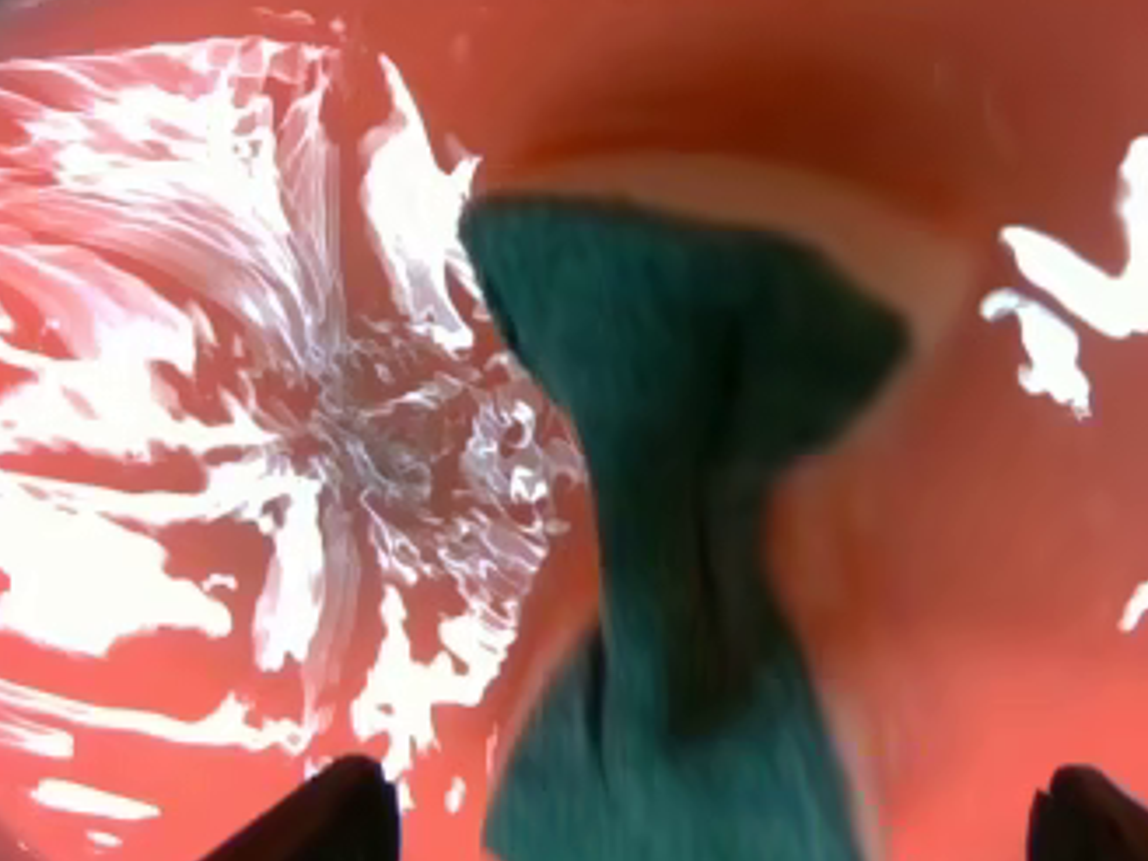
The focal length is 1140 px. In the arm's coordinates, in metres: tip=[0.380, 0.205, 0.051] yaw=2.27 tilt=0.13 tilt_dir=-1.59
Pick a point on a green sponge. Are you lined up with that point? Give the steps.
Green sponge: pixel (680, 589)
Going straight down, the gripper lands at: (737, 608)
Offset right in the picture ≈ -0.006 m
Offset up in the picture ≈ 0.004 m
Picture right, in the arm's axes = (cos(yaw), sin(yaw)) = (cos(2.27), sin(2.27)) = (-0.644, 0.765)
Picture up, in the arm's axes = (-sin(yaw), cos(yaw)) = (-0.765, -0.644)
Move = offset right · picture right + offset up · picture up = -0.006 · (-0.644, 0.765) + 0.004 · (-0.765, -0.644) = (0.001, -0.007) m
Target = tip + move = (0.380, 0.205) + (0.001, -0.007) = (0.381, 0.198) m
Length of the move = √(0.001² + (-0.007)²) = 0.007 m
Lined up (within 0.02 m)? 0.007 < 0.02, so yes
